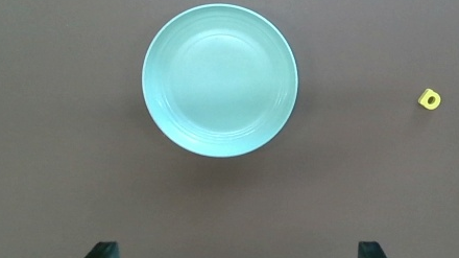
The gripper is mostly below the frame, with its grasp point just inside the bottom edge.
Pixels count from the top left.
[request] The gripper tips — how far from the pale mint-green plate @ 218,72?
A. 115.7 cm
B. 38.3 cm
C. 66.6 cm
[reply] B. 38.3 cm
